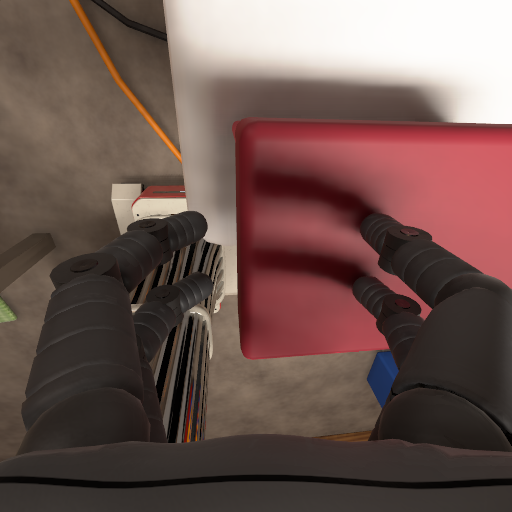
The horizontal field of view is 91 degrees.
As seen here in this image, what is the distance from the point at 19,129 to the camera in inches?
35.07

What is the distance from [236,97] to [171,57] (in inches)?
2.45

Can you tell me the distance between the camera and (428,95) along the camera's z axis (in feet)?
0.689

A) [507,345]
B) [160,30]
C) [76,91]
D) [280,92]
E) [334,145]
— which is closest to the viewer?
[507,345]

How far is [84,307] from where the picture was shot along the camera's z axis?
59 mm

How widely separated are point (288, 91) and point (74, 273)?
20.0 cm

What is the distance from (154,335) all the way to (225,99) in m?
0.181

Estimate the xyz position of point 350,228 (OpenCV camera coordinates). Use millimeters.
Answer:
(48, -14, 128)

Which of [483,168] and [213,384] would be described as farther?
[213,384]

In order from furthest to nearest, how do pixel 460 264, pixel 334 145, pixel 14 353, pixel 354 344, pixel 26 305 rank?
pixel 14 353
pixel 26 305
pixel 354 344
pixel 334 145
pixel 460 264

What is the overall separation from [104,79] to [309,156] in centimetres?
106.7

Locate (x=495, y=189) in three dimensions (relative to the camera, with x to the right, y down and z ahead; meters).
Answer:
(0.121, -0.034, 0.126)

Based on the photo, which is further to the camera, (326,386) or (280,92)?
(326,386)

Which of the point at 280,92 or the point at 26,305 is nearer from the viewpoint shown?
the point at 280,92

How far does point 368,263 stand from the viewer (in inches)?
5.55

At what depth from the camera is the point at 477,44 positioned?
19.6cm

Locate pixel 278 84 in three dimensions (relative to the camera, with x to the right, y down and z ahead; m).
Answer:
(0.017, -0.133, 0.195)

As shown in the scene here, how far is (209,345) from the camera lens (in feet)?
2.163

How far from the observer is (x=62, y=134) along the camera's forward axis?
912mm

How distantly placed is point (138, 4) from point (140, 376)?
111.8 cm

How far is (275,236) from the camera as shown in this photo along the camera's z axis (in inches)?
4.96

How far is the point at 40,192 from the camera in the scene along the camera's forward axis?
1003 millimetres

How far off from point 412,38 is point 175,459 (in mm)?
278
